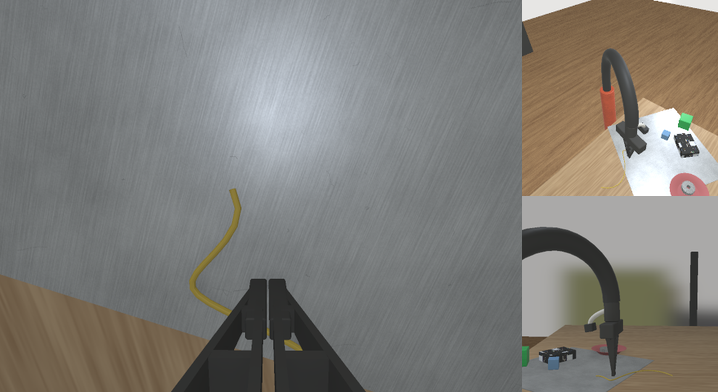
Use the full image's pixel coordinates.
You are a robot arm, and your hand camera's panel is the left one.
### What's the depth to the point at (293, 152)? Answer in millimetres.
Approximately 125 mm.

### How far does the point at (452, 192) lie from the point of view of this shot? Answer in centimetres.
Roughly 12.5 cm.

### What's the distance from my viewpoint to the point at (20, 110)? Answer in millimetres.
126 mm or so.

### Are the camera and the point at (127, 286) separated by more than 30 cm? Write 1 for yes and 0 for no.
0

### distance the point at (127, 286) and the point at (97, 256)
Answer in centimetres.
Approximately 2.2 cm.

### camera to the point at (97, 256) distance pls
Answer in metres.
That's 0.139 m.

